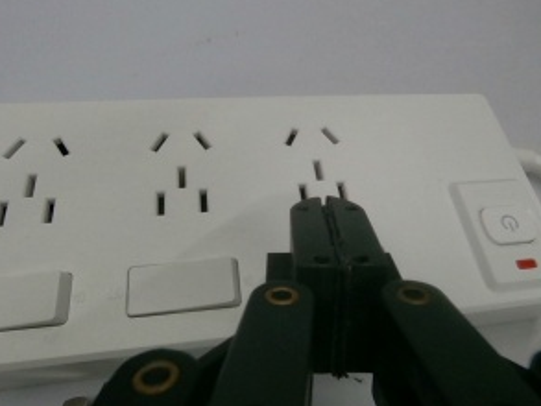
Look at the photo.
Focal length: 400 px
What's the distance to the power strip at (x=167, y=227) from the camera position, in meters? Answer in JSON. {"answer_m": 0.117}
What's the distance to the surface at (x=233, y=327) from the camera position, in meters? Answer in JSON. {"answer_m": 0.104}
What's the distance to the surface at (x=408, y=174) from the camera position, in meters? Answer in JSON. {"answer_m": 0.135}
